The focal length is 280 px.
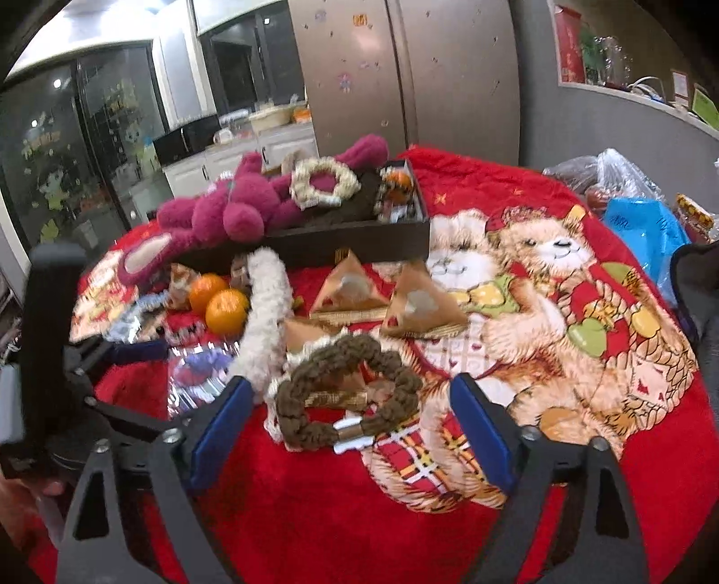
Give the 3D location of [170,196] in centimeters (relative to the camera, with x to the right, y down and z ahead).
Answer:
(-156.5, -89.0, 188.2)

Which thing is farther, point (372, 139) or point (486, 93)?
point (486, 93)

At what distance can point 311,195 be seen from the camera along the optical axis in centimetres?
24.6

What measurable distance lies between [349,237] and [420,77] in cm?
103.9

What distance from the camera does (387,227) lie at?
0.716ft

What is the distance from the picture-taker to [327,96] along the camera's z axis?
3.003 feet

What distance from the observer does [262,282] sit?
191 millimetres

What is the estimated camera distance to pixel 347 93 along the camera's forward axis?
2.942 feet

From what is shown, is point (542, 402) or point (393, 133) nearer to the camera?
point (542, 402)

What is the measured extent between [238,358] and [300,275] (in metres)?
0.113

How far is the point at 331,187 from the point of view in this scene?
260 millimetres

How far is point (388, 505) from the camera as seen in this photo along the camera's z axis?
0.339ft

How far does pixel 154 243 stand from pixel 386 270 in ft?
0.791

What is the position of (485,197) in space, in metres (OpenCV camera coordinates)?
(0.170, -0.130, 0.307)

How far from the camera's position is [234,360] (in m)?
0.156

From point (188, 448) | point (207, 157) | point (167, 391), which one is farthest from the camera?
point (207, 157)

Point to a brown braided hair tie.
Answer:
(342, 395)

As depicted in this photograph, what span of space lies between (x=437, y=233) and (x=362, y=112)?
0.984 meters
